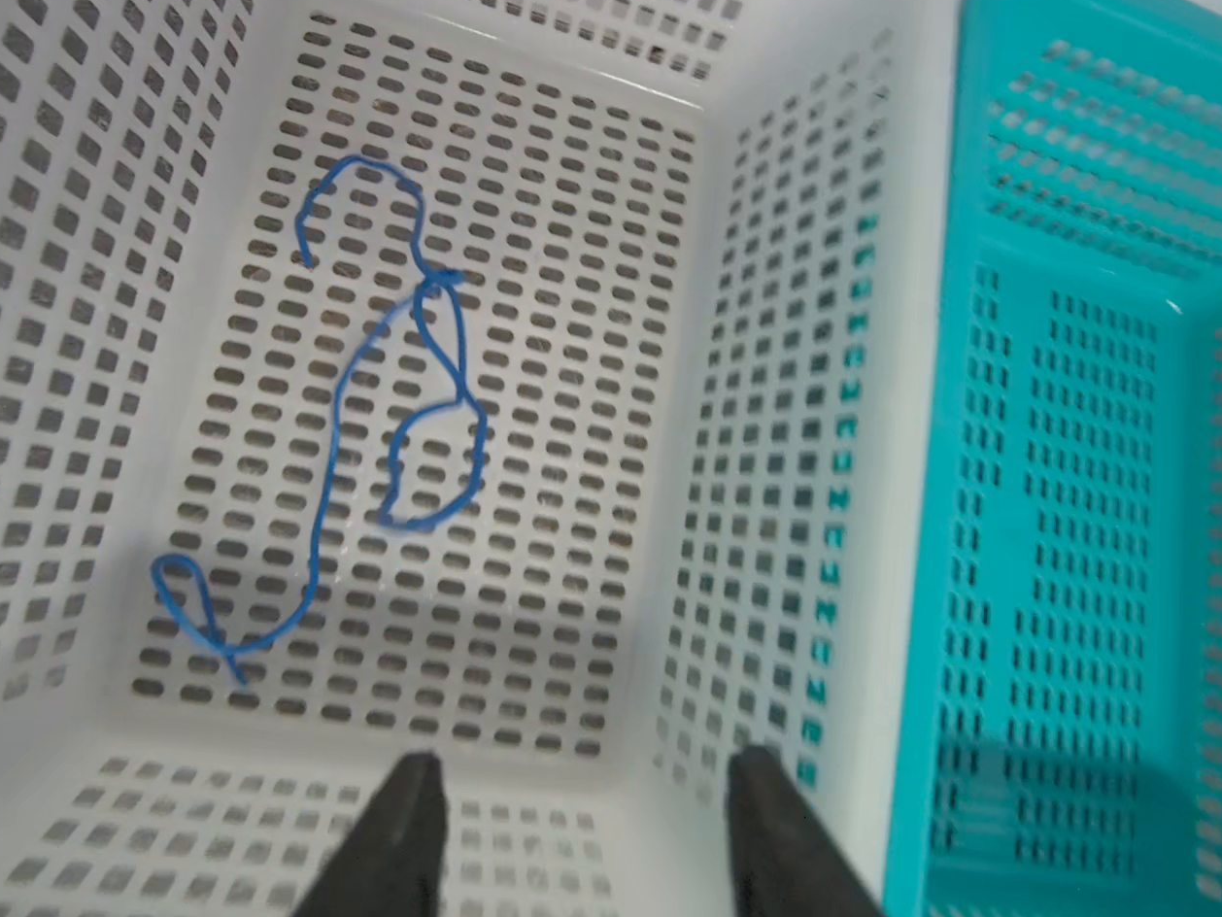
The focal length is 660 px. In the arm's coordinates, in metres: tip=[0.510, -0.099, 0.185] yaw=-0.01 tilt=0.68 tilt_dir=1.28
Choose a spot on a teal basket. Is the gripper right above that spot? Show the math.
Teal basket: pixel (1187, 823)
Going straight down, the gripper lands at: (472, 646)
Error right in the image ≈ 0.324 m
Error up in the image ≈ -0.082 m
Image right, in the arm's axes = (cos(yaw), sin(yaw)) = (cos(-0.01), sin(-0.01)) = (1.000, -0.010)
Image up, in the arm's axes = (-sin(yaw), cos(yaw)) = (0.010, 1.000)
Move = error right × image right + error up × image up = 0.324 × (1.000, -0.010) + (-0.082) × (0.010, 1.000) = (0.323, -0.085) m
New position = tip + move = (0.510, -0.099) + (0.323, -0.085) = (0.833, -0.184) m
Length of the move = √(0.323² + (-0.085)²) = 0.334 m
Lined up (within 0.02 m)? 0.334 ≥ 0.02, so no
